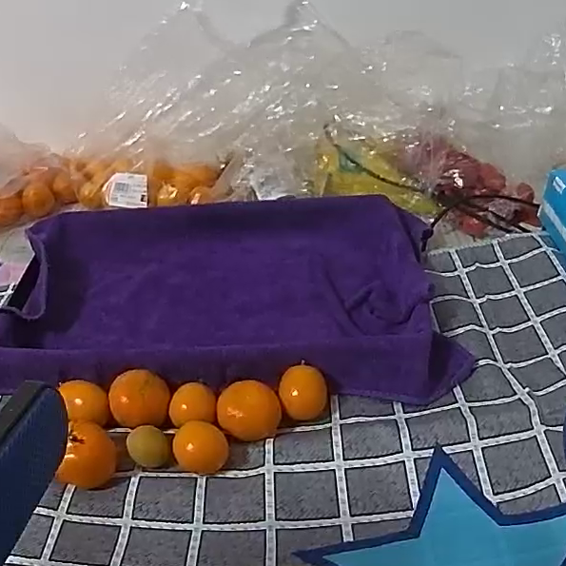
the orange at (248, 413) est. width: 4.0 centimeters
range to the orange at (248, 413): 35.1 centimeters
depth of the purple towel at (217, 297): 48.6 centimeters
